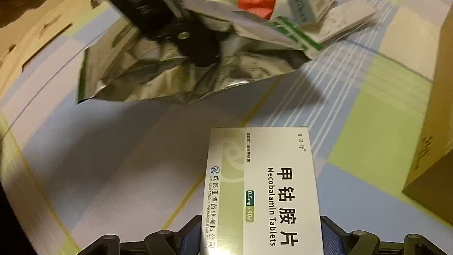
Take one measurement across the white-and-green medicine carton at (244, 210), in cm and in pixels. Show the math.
Real span ≈ 6.1 cm
Endpoints: (203, 209), (318, 212)
Span in the image = sqrt((318 - 203)^2 + (212 - 209)^2) = 115 px
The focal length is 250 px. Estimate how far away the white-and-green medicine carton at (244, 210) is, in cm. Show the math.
Distance from the camera = focal length * real span / span in the image = 250 * 6.1 / 115 = 13.3 cm
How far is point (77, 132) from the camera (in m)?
0.208
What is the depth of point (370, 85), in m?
0.234
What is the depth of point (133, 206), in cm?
17.6
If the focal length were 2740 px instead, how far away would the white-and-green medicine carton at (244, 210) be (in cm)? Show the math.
Distance from the camera = focal length * real span / span in the image = 2740 * 6.1 / 115 = 145.3 cm
